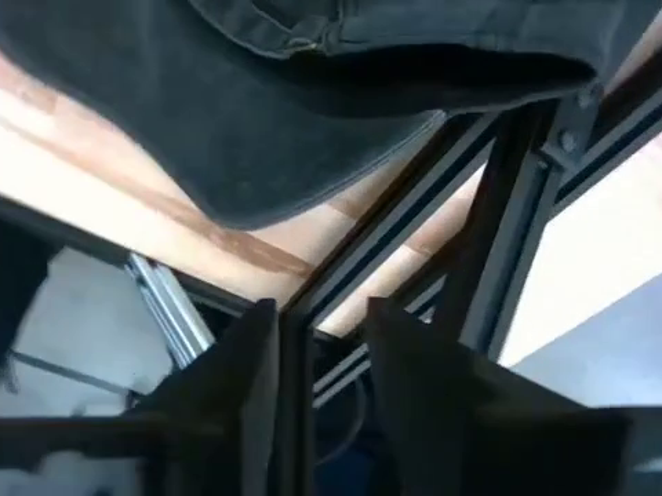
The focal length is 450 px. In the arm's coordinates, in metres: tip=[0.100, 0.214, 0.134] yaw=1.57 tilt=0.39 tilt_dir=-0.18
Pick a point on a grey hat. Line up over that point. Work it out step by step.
Grey hat: at (272, 94)
Going straight down, the gripper lands at: (332, 133)
Error right in the image ≈ -0.026 m
Error up in the image ≈ 0.007 m
Image right, in the arm's axes = (cos(yaw), sin(yaw)) = (cos(1.57), sin(1.57)) = (0.001, 1.000)
Image up, in the arm's axes = (-sin(yaw), cos(yaw)) = (-1.000, 0.001)
Move = error right * image right + error up * image up = -0.026 * (0.001, 1.000) + 0.007 * (-1.000, 0.001) = (-0.007, -0.026) m
New position = tip + move = (0.100, 0.214) + (-0.007, -0.026) = (0.093, 0.188) m
Distance to move = sqrt((-0.007)^2 + (-0.026)^2) = 0.027 m
Lined up to begin with (within 0.02 m)? 0.027 >= 0.02, so no
